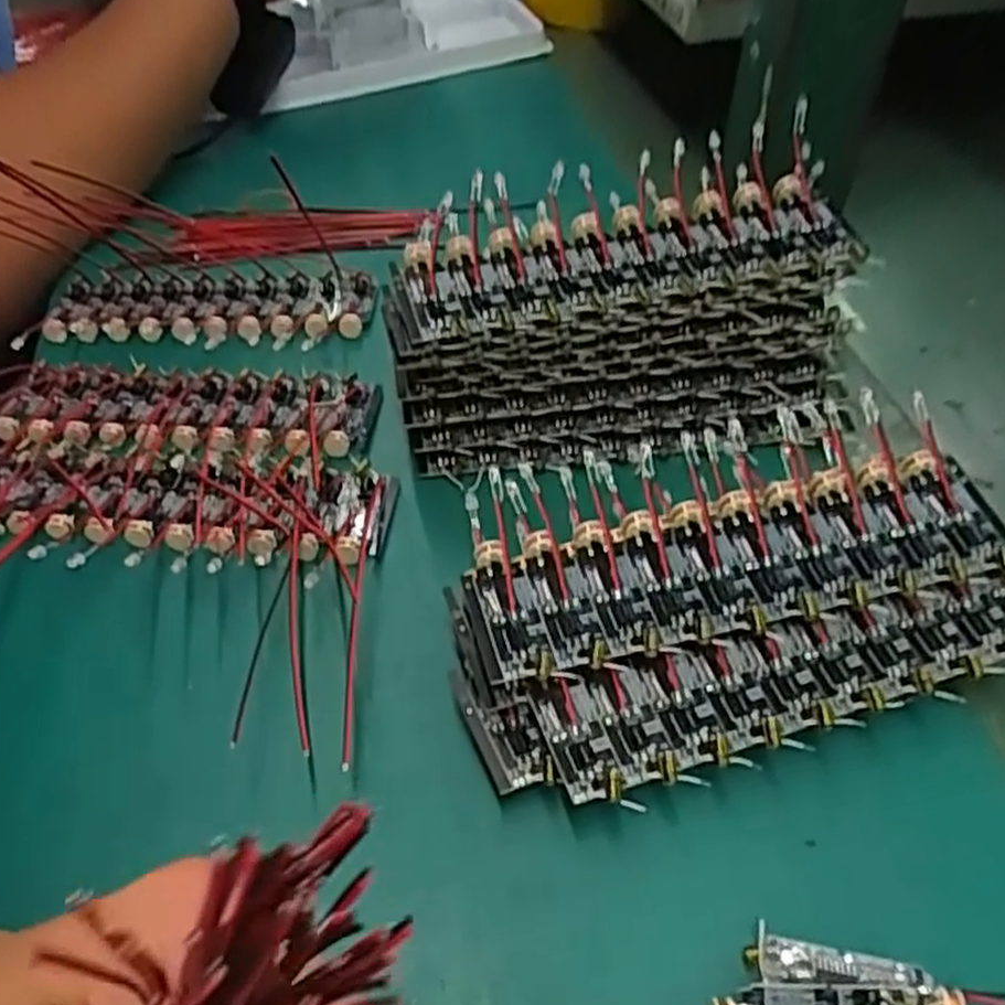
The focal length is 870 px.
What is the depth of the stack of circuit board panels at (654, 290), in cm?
33.2
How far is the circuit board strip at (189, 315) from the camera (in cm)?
41.0
